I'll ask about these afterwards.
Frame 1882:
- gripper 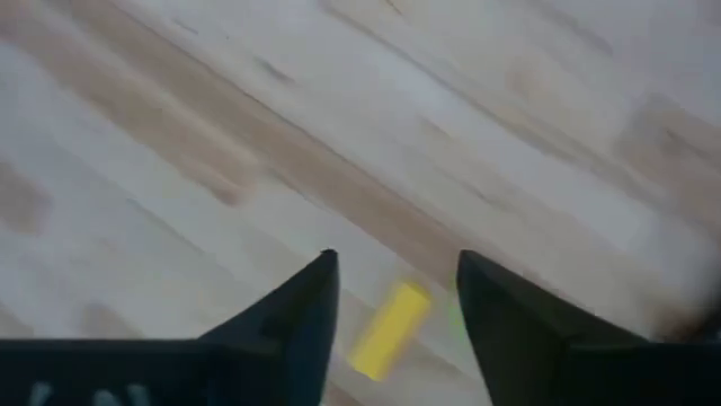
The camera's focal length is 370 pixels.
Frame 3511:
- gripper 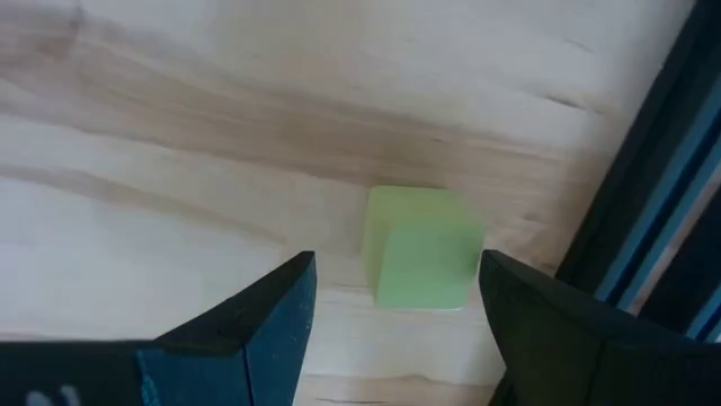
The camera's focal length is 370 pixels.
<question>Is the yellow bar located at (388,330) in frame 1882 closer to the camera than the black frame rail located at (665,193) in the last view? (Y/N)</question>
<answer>N</answer>
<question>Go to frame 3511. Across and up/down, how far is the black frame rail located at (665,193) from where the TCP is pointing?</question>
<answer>right: 9 centimeters, up: 2 centimeters</answer>
